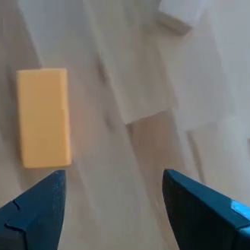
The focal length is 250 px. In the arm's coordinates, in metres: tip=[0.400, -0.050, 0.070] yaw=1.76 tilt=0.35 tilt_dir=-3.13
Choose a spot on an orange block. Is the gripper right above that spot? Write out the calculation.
Orange block: at (42, 115)
Where the gripper would land: (101, 160)
Error right in the picture ≈ -0.040 m
Error up in the picture ≈ 0.032 m
Picture right, in the arm's axes = (cos(yaw), sin(yaw)) = (cos(1.76), sin(1.76)) = (-0.188, 0.982)
Picture up, in the arm's axes = (-sin(yaw), cos(yaw)) = (-0.982, -0.188)
Move = error right × picture right + error up × picture up = -0.040 × (-0.188, 0.982) + 0.032 × (-0.982, -0.188) = (-0.024, -0.045) m
Target = tip + move = (0.400, -0.050) + (-0.024, -0.045) = (0.376, -0.095) m
Length of the move = √((-0.024)² + (-0.045)²) = 0.051 m
Lined up (within 0.02 m)? 0.051 ≥ 0.02, so no
